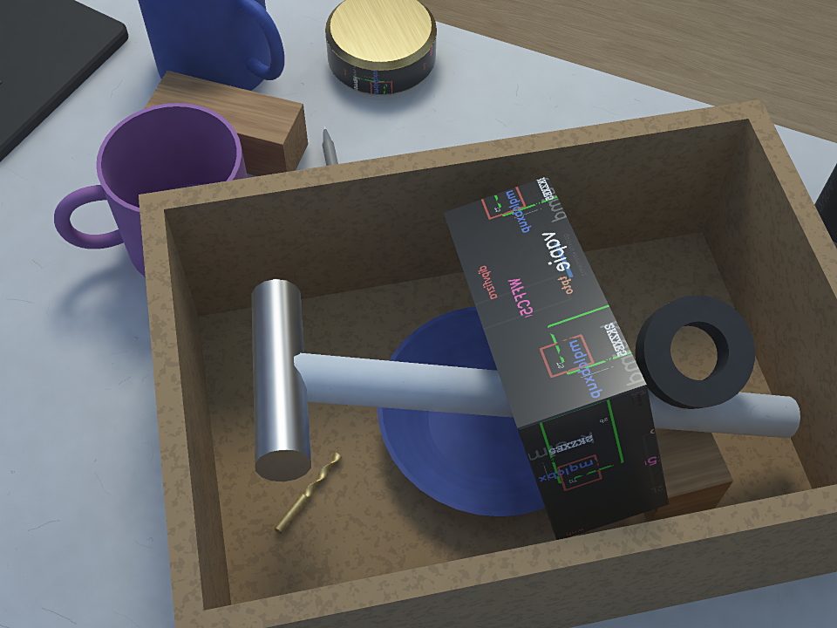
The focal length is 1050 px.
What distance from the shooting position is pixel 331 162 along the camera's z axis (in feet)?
2.491

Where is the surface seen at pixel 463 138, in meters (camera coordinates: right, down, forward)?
(0.034, -0.131, 0.784)

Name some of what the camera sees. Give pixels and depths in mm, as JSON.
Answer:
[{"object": "box", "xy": [560, 359], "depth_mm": 506}]

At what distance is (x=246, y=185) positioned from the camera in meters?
0.607

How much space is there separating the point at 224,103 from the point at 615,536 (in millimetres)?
421

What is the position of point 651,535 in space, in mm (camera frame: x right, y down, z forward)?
(111, 105, 499)

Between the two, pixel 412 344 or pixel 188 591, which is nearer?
pixel 188 591

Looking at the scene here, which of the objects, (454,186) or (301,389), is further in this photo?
(454,186)

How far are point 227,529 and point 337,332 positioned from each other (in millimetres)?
148

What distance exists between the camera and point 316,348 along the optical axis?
2.247ft

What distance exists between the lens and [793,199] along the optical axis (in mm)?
605

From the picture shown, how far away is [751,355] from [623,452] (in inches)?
4.18

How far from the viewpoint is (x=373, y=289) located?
0.710m

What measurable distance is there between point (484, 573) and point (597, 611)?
119 millimetres

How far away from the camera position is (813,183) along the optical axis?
765 mm

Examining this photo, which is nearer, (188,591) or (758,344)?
(188,591)

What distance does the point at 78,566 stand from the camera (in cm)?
61.1

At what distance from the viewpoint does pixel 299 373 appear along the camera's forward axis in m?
0.522
